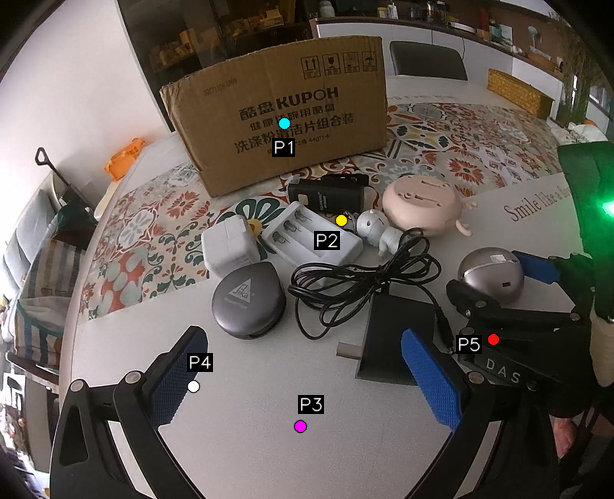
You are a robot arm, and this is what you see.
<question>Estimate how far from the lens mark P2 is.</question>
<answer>21.6 centimetres</answer>
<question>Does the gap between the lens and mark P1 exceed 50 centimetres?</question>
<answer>no</answer>
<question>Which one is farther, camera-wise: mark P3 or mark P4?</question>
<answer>mark P4</answer>
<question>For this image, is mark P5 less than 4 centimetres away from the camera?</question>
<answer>no</answer>
